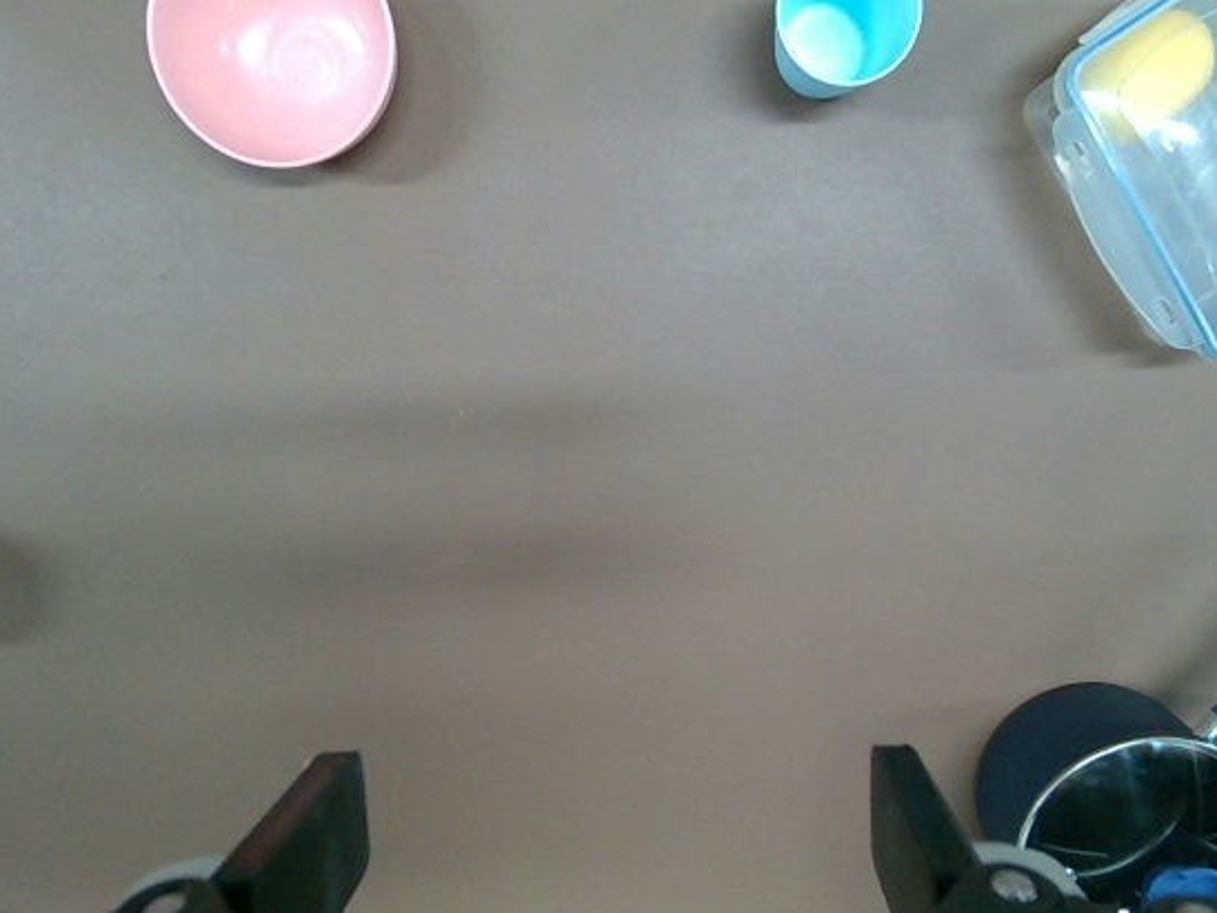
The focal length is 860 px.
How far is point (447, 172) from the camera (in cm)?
53.0
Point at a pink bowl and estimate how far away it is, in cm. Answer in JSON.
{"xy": [274, 36], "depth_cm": 50.2}
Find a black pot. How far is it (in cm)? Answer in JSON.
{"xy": [1138, 809], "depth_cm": 58.6}
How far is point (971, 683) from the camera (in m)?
0.60
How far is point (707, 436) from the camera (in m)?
0.56
